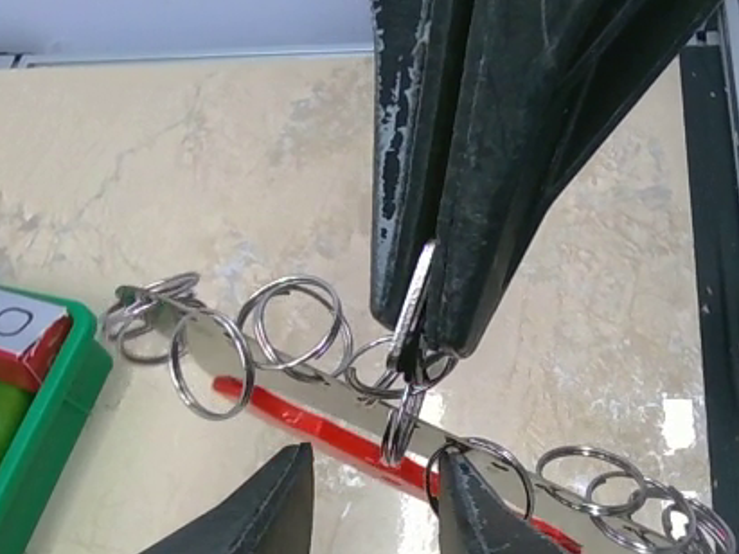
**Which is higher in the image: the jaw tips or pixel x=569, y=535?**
The jaw tips

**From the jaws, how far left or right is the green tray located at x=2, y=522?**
Left by 9.8 in

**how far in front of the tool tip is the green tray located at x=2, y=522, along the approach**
5.1 in

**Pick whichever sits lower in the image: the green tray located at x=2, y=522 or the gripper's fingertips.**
The green tray located at x=2, y=522

